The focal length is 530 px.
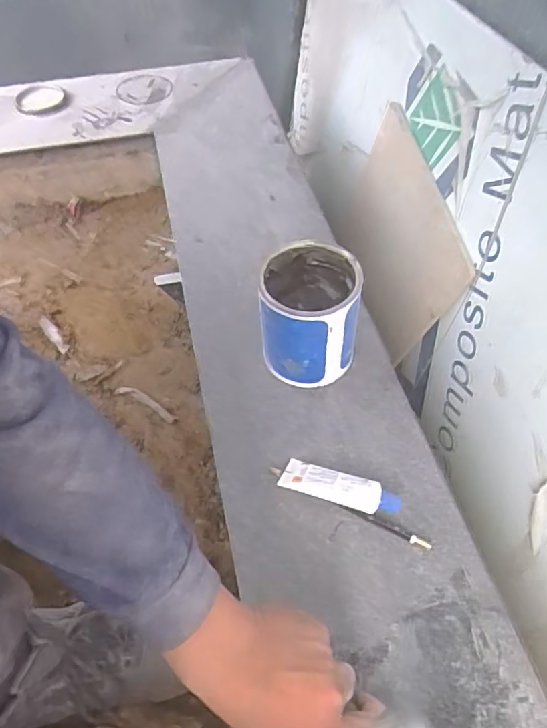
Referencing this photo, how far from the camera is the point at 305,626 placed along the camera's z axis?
37.7cm

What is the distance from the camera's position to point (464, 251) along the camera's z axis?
0.737 meters

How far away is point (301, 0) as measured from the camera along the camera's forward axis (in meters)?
1.205

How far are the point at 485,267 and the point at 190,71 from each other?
0.682 meters

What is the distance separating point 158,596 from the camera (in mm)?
300

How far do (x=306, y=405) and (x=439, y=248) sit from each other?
1.239 feet

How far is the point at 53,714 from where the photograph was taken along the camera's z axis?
475mm

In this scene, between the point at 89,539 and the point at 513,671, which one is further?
the point at 513,671

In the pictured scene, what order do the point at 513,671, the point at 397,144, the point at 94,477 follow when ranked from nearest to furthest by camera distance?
the point at 94,477, the point at 513,671, the point at 397,144

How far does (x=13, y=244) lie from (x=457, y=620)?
0.948 m

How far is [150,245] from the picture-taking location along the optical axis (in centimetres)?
99.2

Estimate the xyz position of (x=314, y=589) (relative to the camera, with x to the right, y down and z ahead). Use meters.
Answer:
(0.036, 0.195, 0.460)

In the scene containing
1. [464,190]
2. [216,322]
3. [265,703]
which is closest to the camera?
[265,703]

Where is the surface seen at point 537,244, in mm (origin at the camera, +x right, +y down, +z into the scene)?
(309, -140, 622)

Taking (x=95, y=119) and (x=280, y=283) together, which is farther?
(x=95, y=119)

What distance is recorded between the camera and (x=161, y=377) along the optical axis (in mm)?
772

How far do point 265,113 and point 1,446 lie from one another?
85.5 centimetres

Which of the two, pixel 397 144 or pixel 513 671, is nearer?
pixel 513 671

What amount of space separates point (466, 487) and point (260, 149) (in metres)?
0.635

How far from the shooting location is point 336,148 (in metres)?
1.119

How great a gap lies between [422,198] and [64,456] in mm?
731

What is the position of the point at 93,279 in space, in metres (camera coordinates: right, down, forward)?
(-0.311, -0.146, 0.917)

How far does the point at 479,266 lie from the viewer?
2.345ft
